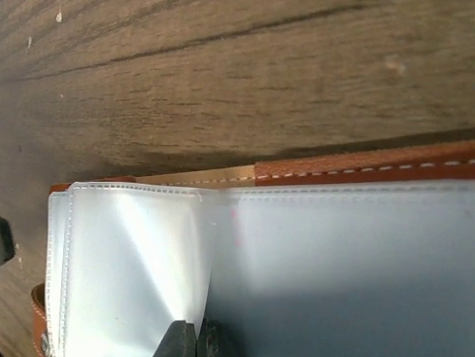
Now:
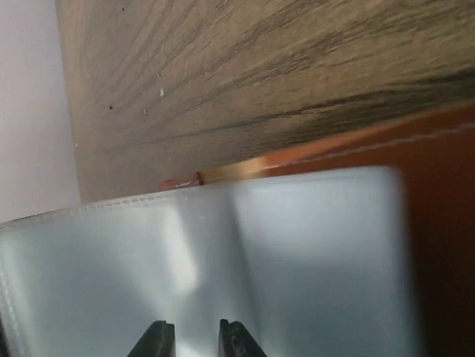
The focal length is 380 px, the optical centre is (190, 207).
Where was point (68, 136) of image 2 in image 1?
out of view
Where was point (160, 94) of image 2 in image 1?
[57, 20]
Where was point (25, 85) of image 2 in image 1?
out of view
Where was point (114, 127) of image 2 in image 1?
out of view
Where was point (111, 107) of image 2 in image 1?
out of view
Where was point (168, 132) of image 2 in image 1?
[63, 65]
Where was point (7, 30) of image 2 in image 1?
out of view
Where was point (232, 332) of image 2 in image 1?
on the gripper
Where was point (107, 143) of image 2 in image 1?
out of view
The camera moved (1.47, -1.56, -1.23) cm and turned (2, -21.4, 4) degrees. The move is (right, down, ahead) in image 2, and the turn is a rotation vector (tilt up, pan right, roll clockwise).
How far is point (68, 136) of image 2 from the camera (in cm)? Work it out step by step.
In image 1: out of view, so can't triangulate
Estimated depth ≈ 66.7 cm
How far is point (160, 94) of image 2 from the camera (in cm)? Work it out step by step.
In image 1: (57, 20)
Lens distortion: small
Corrected for the turn = (57, 20) rotated by (-2, 21.4, -4) degrees = (194, 51)
Shift in y = 51 - 94 = -43 px
Pixels from centre = 51 - 207 = -156 px
Depth = (focal length * move down - pixels from centre * move ahead) / shift = (380 * (-1.56) - (-156) * (-1.23)) / (-43) = (-592.8 - 191.88) / (-43) = -784.68 / (-43) = 18.2 cm
